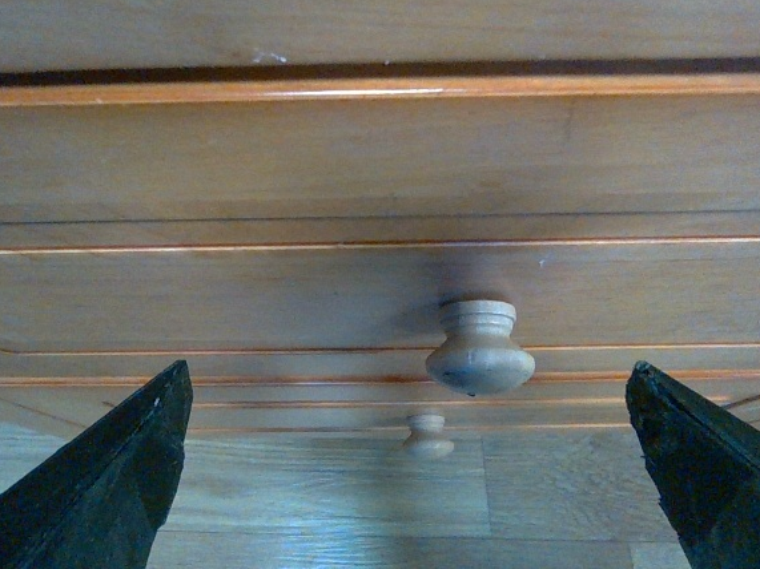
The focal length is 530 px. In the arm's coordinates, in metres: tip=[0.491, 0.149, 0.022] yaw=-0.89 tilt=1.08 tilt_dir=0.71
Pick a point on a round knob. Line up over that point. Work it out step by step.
Round knob: pixel (481, 350)
Where the gripper would land: (390, 528)
Gap right in the image: about 0.016 m
Gap up in the image: about 0.006 m
Image right, in the arm's axes = (cos(yaw), sin(yaw)) = (cos(-0.89), sin(-0.89)) = (0.629, -0.777)
Image up, in the arm's axes = (-sin(yaw), cos(yaw)) = (0.777, 0.629)
Move = gap right * image right + gap up * image up = 0.016 * (0.629, -0.777) + 0.006 * (0.777, 0.629) = (0.015, -0.009) m
Goal = tip + move = (0.491, 0.149) + (0.015, -0.009) = (0.506, 0.140) m
Length of the move = sqrt(0.015^2 + (-0.009)^2) = 0.017 m
Already lined up (within 0.02 m)? 0.017 < 0.02, so yes
